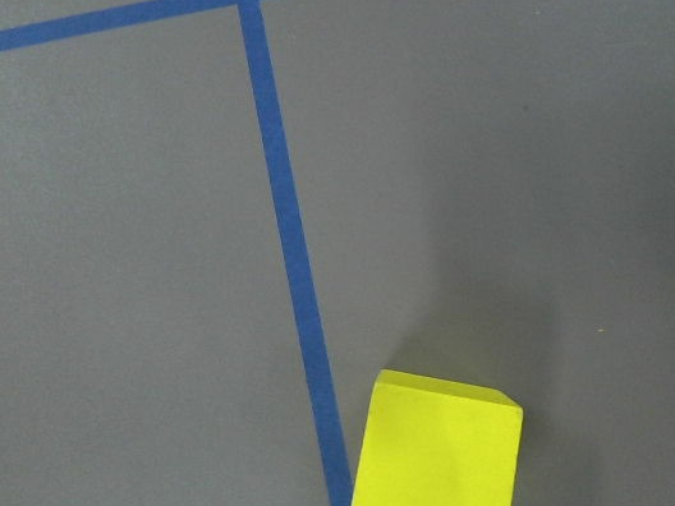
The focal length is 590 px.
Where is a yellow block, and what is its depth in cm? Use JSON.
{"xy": [441, 438], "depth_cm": 19.4}
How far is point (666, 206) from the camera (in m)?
0.26
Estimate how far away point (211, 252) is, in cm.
25.3
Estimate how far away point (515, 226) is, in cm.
25.6
